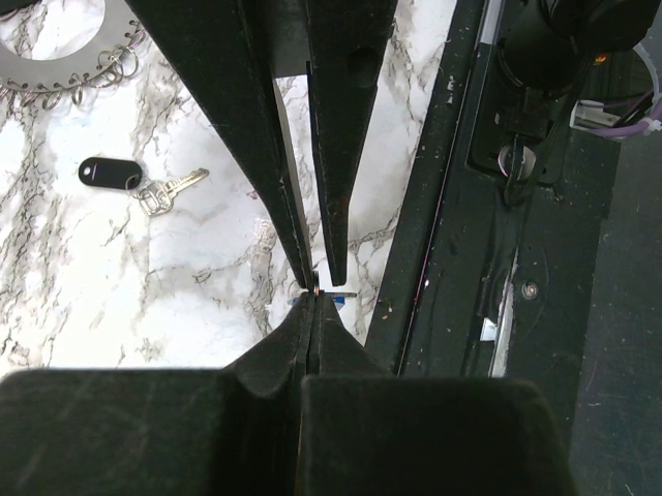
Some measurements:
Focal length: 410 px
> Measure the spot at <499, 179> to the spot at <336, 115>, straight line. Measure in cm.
24.5 centimeters
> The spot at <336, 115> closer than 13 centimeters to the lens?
yes
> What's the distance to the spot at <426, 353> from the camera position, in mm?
286 millimeters
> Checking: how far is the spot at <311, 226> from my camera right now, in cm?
29.6 centimeters
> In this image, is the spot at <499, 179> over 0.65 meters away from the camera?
no
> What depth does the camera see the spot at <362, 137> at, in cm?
10.7 centimeters
